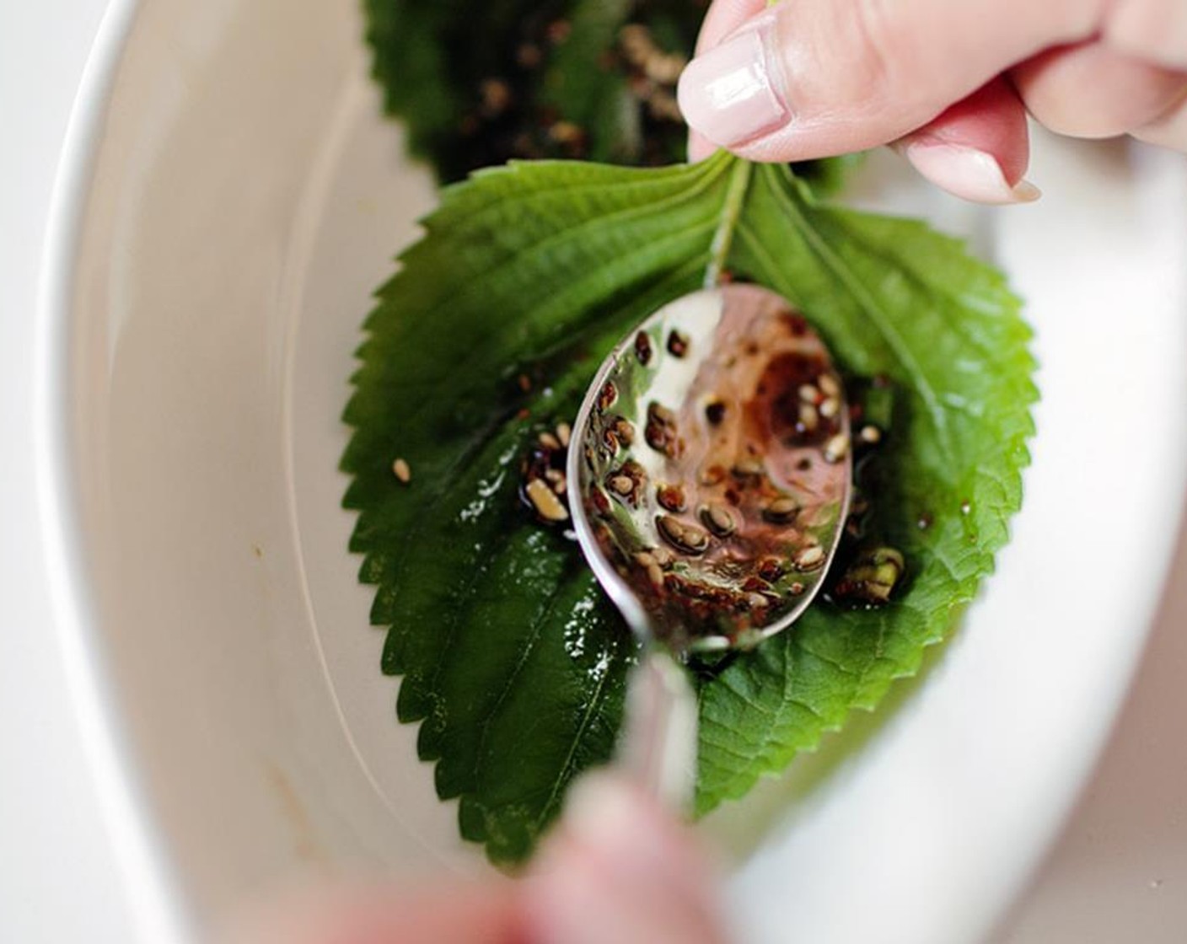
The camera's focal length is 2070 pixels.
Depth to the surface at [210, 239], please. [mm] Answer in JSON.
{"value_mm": 261}
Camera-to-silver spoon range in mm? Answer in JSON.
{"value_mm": 261}
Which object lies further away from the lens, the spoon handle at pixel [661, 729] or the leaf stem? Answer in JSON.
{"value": "leaf stem"}
